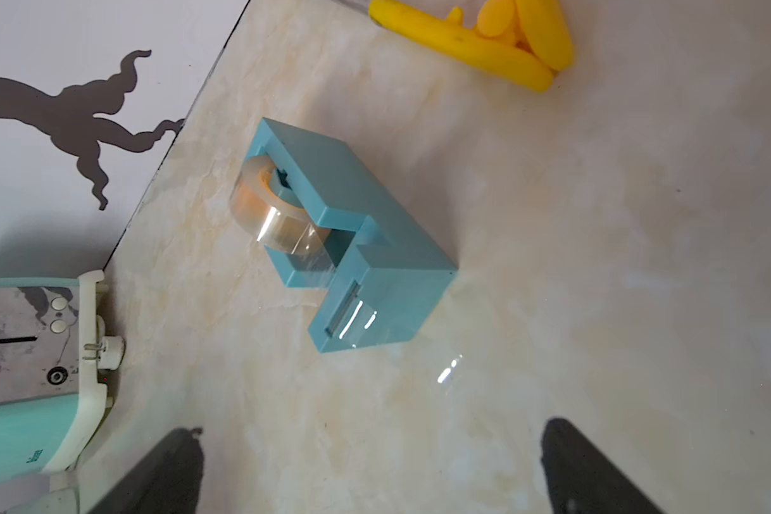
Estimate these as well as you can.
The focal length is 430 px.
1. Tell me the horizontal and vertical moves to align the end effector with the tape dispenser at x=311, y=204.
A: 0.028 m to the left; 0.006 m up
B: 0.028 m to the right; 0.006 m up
A: 0.028 m to the left; 0.006 m up
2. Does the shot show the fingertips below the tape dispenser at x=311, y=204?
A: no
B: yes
B: yes
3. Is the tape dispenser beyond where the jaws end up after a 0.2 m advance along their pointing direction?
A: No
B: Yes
A: No
